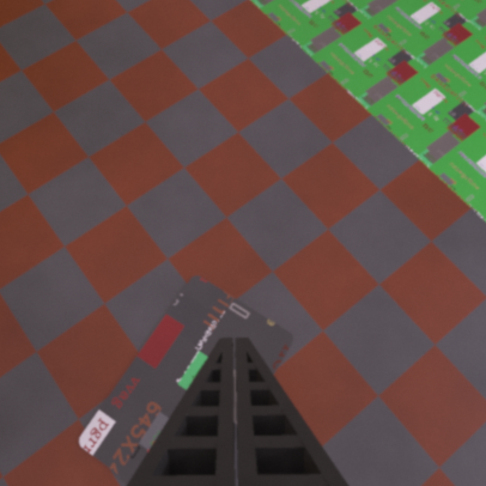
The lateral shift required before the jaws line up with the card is 25 millimetres to the left.
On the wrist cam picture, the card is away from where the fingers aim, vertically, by 25 millimetres down.
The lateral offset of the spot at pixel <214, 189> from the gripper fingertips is 9 millimetres to the left.
